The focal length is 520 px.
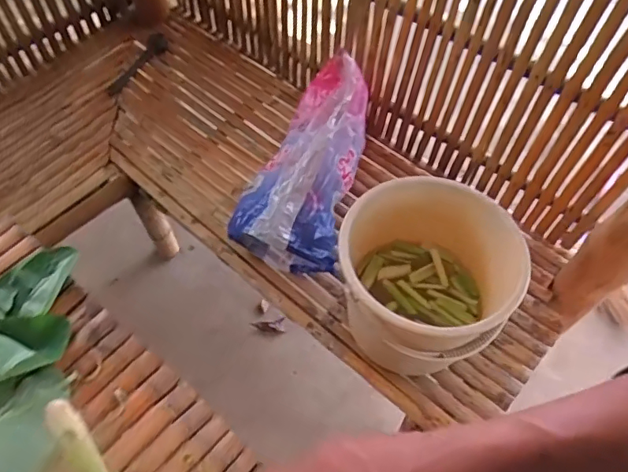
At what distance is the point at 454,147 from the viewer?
1258 mm

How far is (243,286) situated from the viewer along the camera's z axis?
63.49 inches

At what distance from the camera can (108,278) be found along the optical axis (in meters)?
1.543

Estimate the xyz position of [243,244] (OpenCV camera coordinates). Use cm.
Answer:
(-16.0, 1.9, 118.2)

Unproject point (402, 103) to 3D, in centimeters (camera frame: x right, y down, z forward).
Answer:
(21.6, -32.3, 128.0)

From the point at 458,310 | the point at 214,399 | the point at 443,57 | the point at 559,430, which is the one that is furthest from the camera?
the point at 214,399

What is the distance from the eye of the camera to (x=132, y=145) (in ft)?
4.439

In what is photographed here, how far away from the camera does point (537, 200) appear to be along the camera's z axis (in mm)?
1179

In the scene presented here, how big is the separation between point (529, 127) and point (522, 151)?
6.7cm

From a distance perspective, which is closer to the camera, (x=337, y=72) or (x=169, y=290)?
(x=337, y=72)

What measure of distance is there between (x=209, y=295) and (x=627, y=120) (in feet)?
3.846

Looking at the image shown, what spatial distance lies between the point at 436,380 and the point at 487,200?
366mm

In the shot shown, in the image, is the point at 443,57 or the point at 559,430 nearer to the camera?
the point at 559,430

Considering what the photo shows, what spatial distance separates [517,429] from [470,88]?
3.001ft

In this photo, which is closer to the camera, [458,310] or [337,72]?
[458,310]

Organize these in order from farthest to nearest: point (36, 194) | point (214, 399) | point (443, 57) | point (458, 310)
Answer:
point (214, 399) > point (36, 194) > point (443, 57) > point (458, 310)

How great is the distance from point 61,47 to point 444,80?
3.656ft

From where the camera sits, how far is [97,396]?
663mm

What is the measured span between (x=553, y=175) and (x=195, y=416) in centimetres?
88.4

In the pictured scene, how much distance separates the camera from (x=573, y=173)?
1092 mm

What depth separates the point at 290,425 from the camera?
1.440 m

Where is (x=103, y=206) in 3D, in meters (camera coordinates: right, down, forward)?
(-0.507, -0.071, 1.262)

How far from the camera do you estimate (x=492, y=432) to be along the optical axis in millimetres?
356
